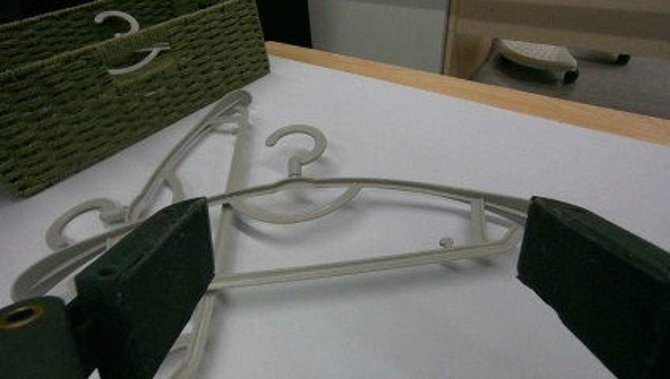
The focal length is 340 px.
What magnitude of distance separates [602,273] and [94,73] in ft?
1.552

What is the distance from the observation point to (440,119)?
0.415 metres

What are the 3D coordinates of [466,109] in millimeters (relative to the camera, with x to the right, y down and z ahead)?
(165, -99, 426)

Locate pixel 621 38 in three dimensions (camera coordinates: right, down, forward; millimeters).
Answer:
(939, -492, 1115)

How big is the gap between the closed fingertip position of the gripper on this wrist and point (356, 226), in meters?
0.190

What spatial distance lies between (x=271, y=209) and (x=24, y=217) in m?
0.260

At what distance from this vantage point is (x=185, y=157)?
408 millimetres

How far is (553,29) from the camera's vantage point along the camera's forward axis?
1212 millimetres

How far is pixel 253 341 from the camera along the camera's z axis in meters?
0.232

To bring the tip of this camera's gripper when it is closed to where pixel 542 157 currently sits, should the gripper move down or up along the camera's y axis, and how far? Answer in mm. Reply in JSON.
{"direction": "up", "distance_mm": 39}

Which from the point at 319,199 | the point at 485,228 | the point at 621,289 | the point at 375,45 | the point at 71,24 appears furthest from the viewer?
the point at 375,45

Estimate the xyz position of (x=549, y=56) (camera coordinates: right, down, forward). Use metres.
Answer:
(1.016, -0.630, 1.612)

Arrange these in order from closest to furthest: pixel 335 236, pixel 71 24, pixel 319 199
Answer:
pixel 335 236 → pixel 319 199 → pixel 71 24

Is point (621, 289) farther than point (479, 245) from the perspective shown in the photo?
No

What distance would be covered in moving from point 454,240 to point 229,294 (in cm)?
18.2

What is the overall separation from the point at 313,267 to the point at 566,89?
5.917 feet

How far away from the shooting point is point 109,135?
1.349 feet

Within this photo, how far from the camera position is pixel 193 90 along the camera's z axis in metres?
0.479

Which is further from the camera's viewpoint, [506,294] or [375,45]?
[375,45]

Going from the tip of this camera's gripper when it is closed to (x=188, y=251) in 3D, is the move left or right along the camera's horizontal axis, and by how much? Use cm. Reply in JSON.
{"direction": "left", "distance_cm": 4.2}

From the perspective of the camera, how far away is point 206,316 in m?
0.241

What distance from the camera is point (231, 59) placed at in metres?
0.506

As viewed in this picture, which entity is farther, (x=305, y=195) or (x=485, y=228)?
(x=305, y=195)

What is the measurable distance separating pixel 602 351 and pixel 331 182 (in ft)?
0.845

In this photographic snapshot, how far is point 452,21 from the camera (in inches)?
55.08

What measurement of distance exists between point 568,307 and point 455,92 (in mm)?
460

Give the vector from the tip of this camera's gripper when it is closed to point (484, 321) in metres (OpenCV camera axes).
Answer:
(0.091, 0.082, 0.115)
